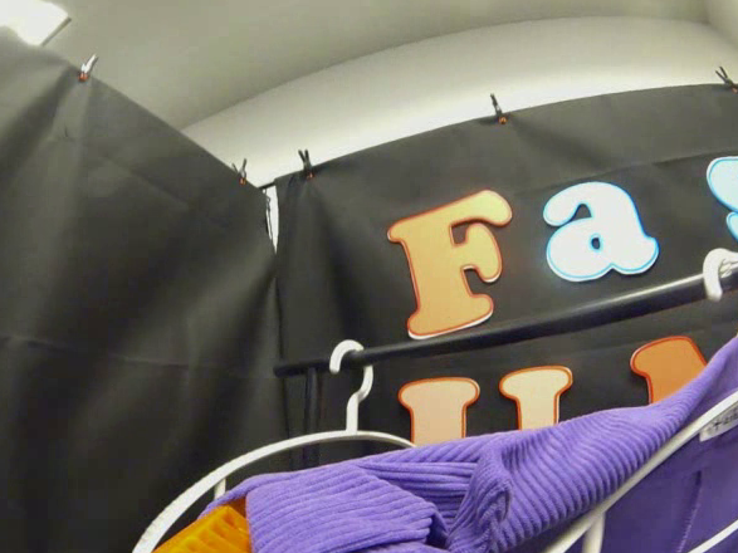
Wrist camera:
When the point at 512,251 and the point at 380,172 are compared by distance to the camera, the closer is the point at 512,251.
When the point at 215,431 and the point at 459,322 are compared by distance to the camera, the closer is the point at 215,431.
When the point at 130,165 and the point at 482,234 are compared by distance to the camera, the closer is the point at 130,165.
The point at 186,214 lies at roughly 76.6 centimetres from the camera.
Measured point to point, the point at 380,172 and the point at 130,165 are 58.3 centimetres apart.
